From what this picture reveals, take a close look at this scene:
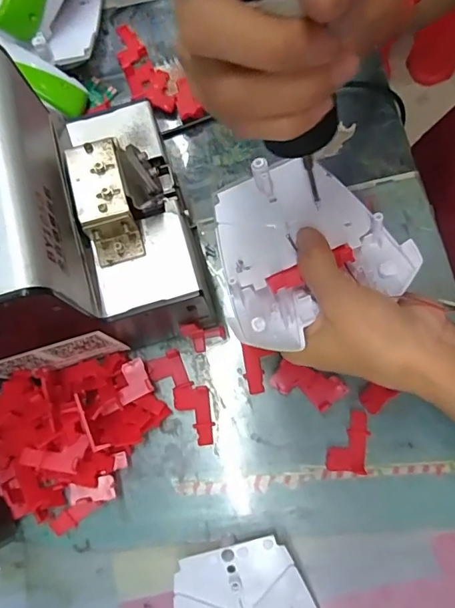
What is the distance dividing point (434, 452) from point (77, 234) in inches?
9.71

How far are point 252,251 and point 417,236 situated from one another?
0.426 ft

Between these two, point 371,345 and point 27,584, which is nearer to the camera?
point 371,345

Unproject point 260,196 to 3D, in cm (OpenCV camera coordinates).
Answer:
(2.0, -6.4, 28.1)

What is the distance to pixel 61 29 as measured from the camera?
0.37 meters

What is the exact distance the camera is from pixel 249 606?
267mm

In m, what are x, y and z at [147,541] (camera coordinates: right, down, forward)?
(-0.049, 0.146, 0.291)

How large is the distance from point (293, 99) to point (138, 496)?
247mm

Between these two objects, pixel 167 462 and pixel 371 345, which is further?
pixel 167 462

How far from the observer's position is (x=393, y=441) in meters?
0.29

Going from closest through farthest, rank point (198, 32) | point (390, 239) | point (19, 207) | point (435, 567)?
1. point (198, 32)
2. point (19, 207)
3. point (390, 239)
4. point (435, 567)

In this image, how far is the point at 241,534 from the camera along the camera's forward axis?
11.19 inches

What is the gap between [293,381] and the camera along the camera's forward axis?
302 mm

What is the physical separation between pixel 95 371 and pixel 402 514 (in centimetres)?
20.5

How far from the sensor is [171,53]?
37.8cm

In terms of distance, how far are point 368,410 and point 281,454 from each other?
61mm

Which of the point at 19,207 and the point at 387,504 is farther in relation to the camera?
the point at 387,504

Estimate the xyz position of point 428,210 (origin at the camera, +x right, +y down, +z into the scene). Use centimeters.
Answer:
(14.1, -6.5, 33.1)

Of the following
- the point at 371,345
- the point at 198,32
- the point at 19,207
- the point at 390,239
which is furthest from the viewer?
the point at 390,239

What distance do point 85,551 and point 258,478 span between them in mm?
116

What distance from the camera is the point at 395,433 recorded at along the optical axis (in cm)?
29.5

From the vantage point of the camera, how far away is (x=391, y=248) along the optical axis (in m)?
0.25

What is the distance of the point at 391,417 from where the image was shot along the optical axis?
0.30 meters
